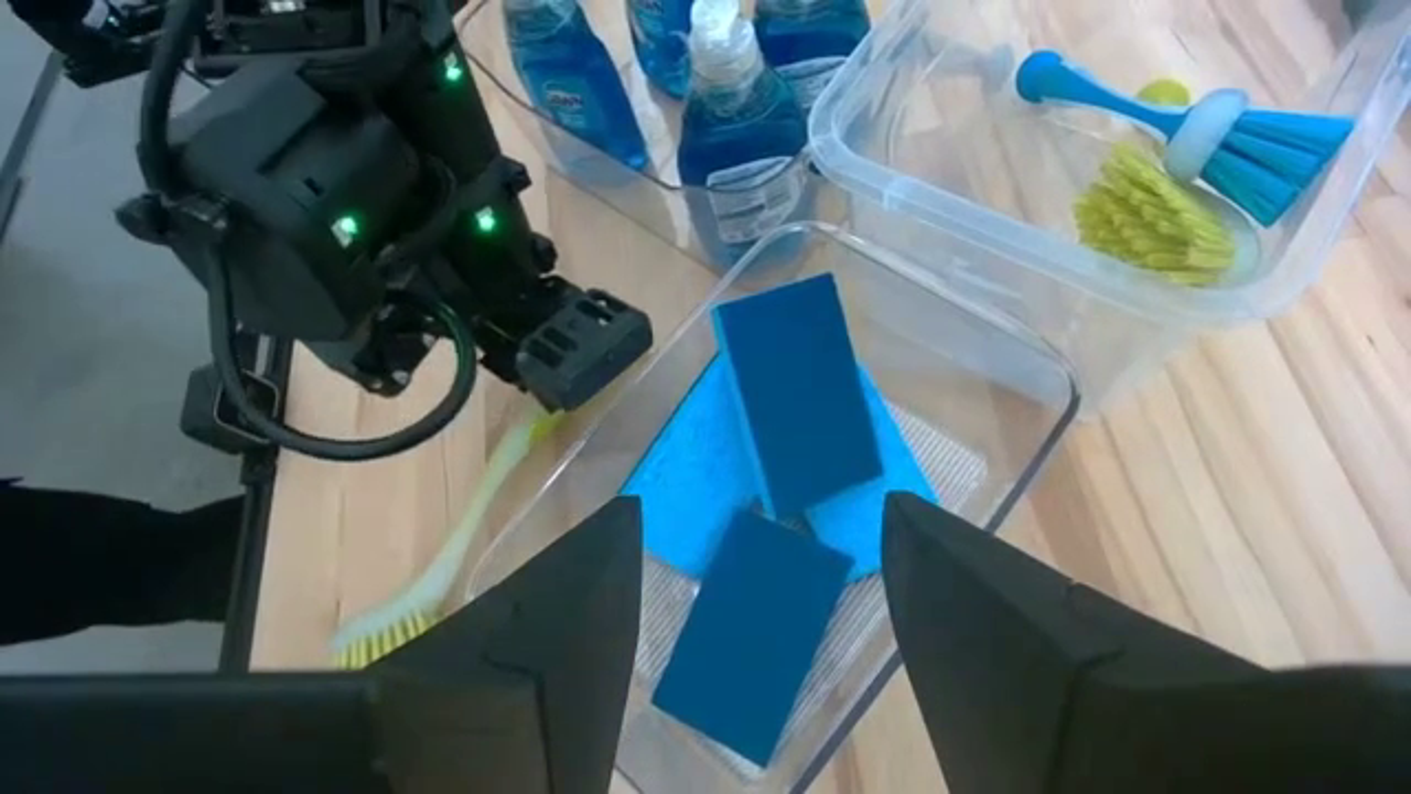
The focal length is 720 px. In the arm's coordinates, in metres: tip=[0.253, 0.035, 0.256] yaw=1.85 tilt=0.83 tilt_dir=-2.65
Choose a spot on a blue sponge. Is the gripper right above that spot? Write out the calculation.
Blue sponge: at (777, 576)
Spot straight below the gripper: (844, 677)
Gap right in the image: about -0.027 m
Gap up in the image: about 0.044 m
Image right, in the arm's axes = (cos(yaw), sin(yaw)) = (cos(1.85), sin(1.85)) = (-0.276, 0.961)
Image up, in the arm's axes = (-sin(yaw), cos(yaw)) = (-0.961, -0.276)
Move = gap right * image right + gap up * image up = -0.027 * (-0.276, 0.961) + 0.044 * (-0.961, -0.276) = (-0.035, -0.038) m
Goal = tip + move = (0.253, 0.035) + (-0.035, -0.038) = (0.218, -0.003) m
Distance to move = sqrt((-0.035)^2 + (-0.038)^2) = 0.052 m
Lined up (within 0.02 m)? 0.052 >= 0.02, so no
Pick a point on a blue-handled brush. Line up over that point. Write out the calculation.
Blue-handled brush: at (1257, 153)
Spot straight below the gripper: (844, 677)
Gap right in the image: about 0.156 m
Gap up in the image: about 0.149 m
Image right, in the arm's axes = (cos(yaw), sin(yaw)) = (cos(1.85), sin(1.85)) = (-0.276, 0.961)
Image up, in the arm's axes = (-sin(yaw), cos(yaw)) = (-0.961, -0.276)
Move = gap right * image right + gap up * image up = 0.156 * (-0.276, 0.961) + 0.149 * (-0.961, -0.276) = (-0.186, 0.109) m
Goal = tip + move = (0.253, 0.035) + (-0.186, 0.109) = (0.067, 0.144) m
Distance to move = sqrt((-0.186)^2 + 0.109^2) = 0.216 m
Lined up to begin with (within 0.02 m)? 0.216 >= 0.02, so no
